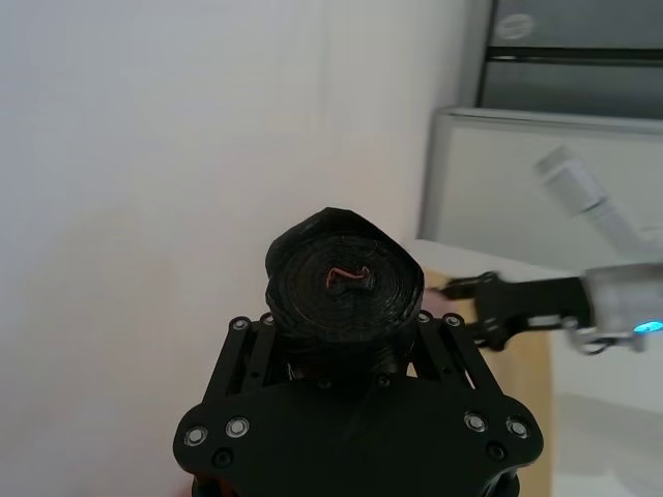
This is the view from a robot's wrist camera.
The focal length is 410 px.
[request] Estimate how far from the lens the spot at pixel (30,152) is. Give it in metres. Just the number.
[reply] 0.167
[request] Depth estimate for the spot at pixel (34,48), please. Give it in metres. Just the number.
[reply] 0.159
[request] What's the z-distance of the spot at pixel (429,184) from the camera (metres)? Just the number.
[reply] 0.800
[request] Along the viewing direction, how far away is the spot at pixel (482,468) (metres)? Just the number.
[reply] 0.103
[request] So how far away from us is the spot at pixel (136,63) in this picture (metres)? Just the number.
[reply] 0.198
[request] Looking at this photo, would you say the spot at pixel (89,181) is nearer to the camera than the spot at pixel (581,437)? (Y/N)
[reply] Y
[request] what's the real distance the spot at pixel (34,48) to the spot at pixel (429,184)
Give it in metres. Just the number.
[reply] 0.714
